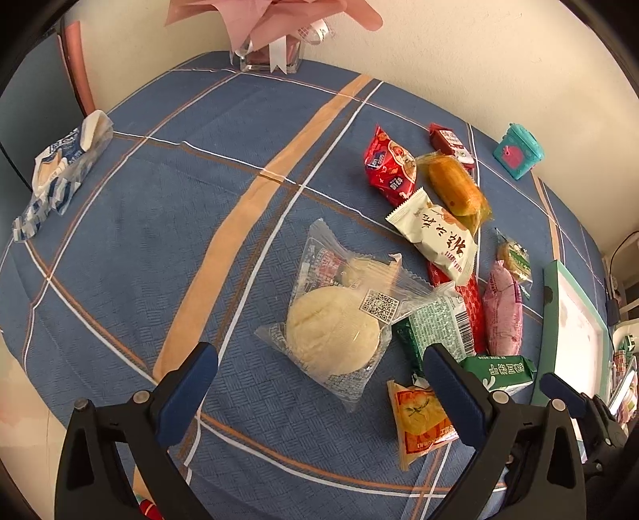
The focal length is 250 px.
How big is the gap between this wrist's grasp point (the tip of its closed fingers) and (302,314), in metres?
0.016

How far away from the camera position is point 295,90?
304mm

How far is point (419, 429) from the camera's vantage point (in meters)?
0.131

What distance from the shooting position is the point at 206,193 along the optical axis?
0.206 m

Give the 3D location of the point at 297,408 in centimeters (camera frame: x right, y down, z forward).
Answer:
(-1.4, 9.2, 15.2)

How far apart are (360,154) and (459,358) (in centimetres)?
23.3

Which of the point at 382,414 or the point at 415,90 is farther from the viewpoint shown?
the point at 415,90

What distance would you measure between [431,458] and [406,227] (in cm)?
20.2

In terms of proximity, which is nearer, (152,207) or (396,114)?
(152,207)

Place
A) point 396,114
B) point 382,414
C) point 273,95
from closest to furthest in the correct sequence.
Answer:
point 382,414 < point 273,95 < point 396,114

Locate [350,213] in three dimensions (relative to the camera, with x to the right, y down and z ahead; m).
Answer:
(0.030, -0.057, 0.221)

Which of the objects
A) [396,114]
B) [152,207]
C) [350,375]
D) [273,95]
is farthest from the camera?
[396,114]

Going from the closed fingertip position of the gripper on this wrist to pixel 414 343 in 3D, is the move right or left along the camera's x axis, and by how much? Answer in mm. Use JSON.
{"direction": "right", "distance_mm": 69}

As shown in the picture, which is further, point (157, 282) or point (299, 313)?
point (157, 282)

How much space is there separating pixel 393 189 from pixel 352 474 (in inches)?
9.63

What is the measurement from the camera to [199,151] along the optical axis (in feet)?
0.743

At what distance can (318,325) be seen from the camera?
0.126 m

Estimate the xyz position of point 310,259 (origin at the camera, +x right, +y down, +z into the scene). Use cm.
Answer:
(-0.5, -0.9, 14.5)

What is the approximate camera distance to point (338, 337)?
12.1 centimetres

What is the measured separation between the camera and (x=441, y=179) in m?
0.235

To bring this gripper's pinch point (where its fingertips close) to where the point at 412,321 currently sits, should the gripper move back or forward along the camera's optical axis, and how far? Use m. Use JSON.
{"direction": "forward", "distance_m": 0.031}

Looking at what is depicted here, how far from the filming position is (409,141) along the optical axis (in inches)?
11.25

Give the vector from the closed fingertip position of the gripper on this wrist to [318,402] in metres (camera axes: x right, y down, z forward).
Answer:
(0.001, 0.055, 0.026)

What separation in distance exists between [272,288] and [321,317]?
2.69 inches

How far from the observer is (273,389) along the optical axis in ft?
0.509

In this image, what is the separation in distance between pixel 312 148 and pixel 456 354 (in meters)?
0.247

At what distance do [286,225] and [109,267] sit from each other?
0.565 feet
